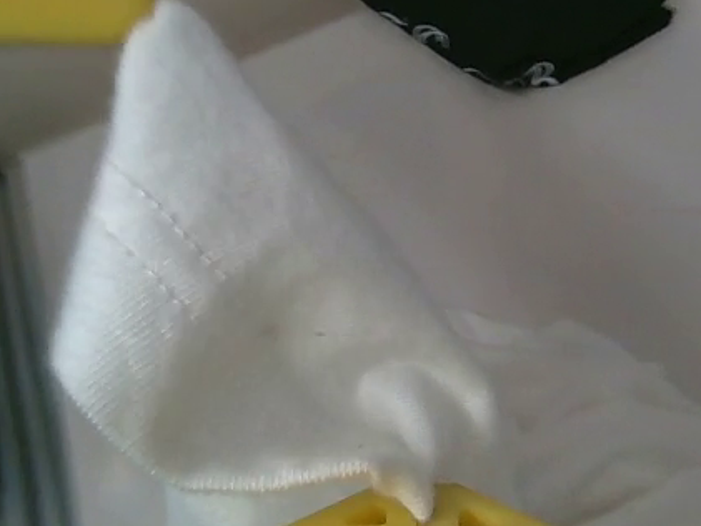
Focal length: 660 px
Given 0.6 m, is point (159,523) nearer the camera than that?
yes

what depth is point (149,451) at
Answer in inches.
3.3 in

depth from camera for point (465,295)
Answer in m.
0.399 m

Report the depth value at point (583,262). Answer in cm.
39.3 cm

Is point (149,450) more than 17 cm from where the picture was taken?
no

